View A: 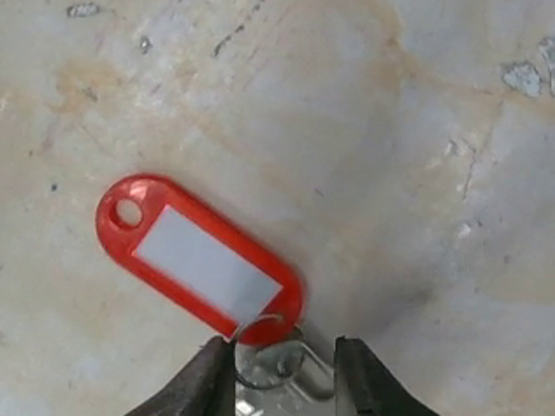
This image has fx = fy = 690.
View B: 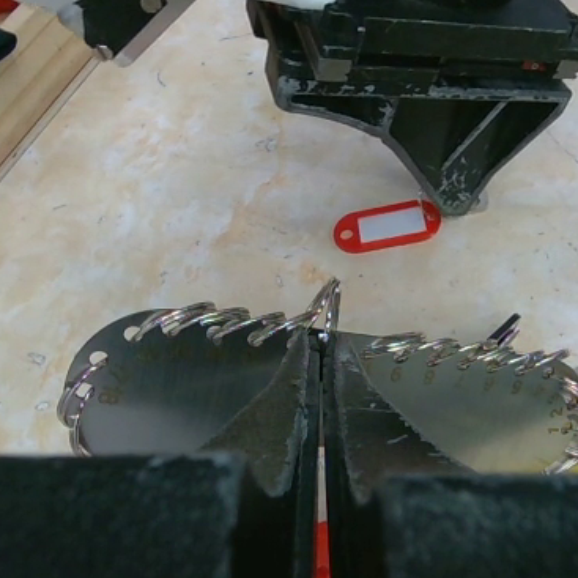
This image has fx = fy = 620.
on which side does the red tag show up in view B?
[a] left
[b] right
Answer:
b
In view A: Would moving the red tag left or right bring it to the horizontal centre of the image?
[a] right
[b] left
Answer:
a
